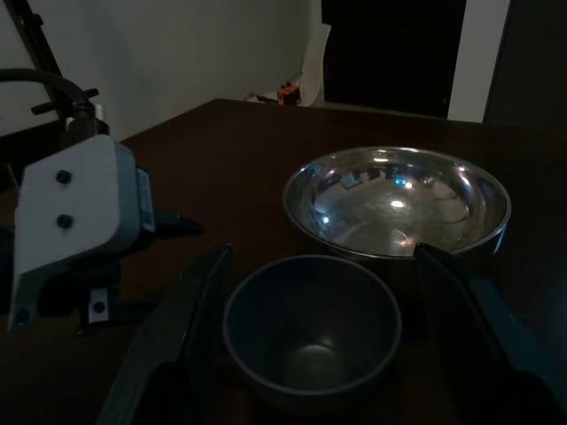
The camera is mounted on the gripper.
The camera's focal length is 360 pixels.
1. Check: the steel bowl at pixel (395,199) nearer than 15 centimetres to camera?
no
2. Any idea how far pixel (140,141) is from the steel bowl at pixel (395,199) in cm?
44.9
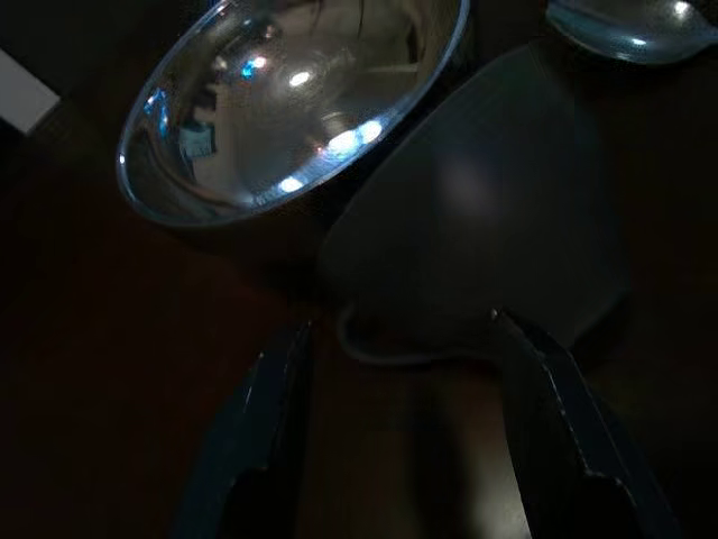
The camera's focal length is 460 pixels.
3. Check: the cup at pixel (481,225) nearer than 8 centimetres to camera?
no
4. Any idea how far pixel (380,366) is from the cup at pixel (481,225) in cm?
6.6
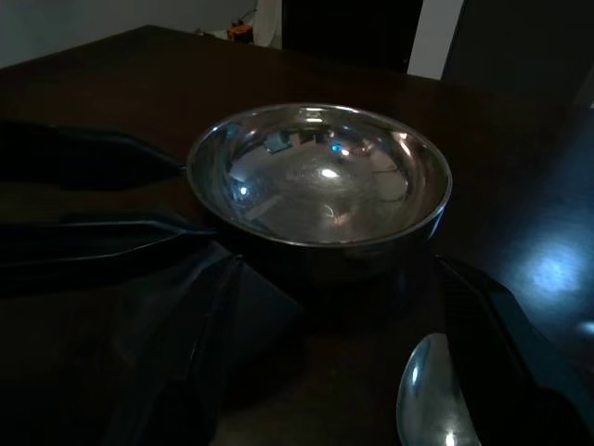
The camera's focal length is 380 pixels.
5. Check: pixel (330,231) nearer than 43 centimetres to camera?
yes
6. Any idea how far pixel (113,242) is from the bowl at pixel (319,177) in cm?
15.8
